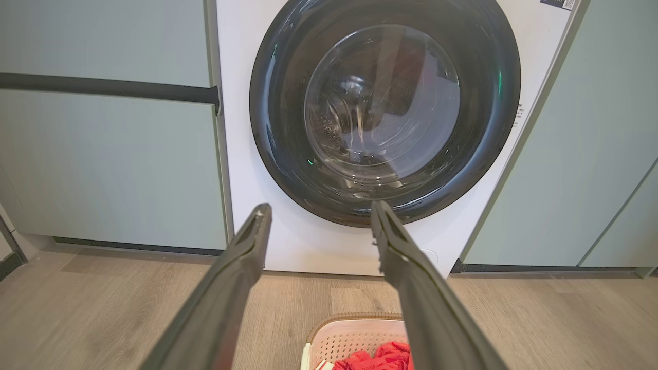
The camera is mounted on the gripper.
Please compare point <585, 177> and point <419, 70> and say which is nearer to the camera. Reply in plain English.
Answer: The nearer one is point <419, 70>.
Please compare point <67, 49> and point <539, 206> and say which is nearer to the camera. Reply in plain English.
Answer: The nearer one is point <67, 49>.
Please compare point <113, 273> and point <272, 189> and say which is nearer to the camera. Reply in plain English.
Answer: The nearer one is point <272, 189>.
